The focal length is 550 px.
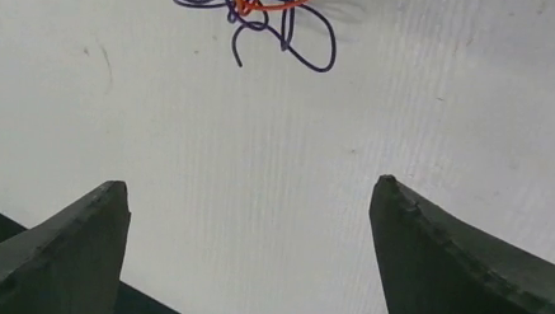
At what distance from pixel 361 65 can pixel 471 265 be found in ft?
0.59

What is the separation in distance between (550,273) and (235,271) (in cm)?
33.0

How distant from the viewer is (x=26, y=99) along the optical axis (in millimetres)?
400

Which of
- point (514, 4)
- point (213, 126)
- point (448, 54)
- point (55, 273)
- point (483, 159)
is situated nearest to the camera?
point (55, 273)

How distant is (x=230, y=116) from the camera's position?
1.028 feet

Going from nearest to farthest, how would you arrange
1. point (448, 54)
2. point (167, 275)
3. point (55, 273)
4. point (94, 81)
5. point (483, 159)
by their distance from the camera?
point (55, 273) < point (448, 54) < point (483, 159) < point (94, 81) < point (167, 275)

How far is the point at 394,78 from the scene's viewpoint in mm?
252

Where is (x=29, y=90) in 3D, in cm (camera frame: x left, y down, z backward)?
(18.2, -4.9, -39.2)

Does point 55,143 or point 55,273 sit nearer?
point 55,273

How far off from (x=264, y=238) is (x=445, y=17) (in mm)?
193

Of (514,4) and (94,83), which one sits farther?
(94,83)

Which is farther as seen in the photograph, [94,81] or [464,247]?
[94,81]

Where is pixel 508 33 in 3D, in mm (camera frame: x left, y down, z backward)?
(-91, -49, -217)

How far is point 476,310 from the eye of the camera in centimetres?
8.1

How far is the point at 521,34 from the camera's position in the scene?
0.708ft

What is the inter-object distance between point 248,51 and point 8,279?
0.706ft

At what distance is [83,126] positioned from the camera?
15.17 inches

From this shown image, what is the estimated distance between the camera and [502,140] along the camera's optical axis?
246 millimetres

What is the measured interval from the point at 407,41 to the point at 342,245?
5.55 inches

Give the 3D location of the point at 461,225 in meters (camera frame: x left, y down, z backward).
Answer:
(-0.035, 0.013, -0.108)

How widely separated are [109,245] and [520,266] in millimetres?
85

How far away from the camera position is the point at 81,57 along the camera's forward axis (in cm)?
34.5

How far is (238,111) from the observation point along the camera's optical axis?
0.31 metres
